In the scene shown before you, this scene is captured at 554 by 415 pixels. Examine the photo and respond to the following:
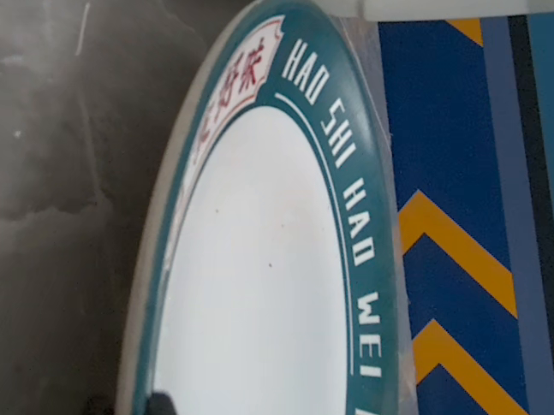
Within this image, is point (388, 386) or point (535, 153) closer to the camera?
point (388, 386)

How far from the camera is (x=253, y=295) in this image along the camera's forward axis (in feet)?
0.530

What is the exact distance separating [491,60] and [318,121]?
0.270 m

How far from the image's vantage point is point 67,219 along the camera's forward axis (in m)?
0.102

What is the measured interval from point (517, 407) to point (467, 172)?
141 millimetres

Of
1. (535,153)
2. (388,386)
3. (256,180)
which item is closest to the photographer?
(256,180)

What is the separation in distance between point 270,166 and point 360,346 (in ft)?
0.302

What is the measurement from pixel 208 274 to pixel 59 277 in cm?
4.2

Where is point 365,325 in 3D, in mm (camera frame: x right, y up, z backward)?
(29, -38, -235)

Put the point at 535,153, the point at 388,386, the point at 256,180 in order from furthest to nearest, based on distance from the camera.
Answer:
the point at 535,153
the point at 388,386
the point at 256,180

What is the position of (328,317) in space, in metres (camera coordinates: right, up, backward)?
(0.015, -0.034, -0.217)

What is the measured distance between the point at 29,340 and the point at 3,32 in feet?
0.159

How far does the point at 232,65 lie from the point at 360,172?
109 mm

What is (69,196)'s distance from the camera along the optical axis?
0.102 metres

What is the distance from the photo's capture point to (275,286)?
174 mm

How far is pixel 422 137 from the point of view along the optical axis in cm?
44.0

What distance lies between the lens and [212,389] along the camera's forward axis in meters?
0.141

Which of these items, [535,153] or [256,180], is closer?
[256,180]

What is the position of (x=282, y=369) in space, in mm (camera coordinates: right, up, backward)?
(-1, -42, -182)

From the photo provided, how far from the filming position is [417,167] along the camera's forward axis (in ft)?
1.458

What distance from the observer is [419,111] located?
438mm

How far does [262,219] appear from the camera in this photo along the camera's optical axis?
16.5 centimetres
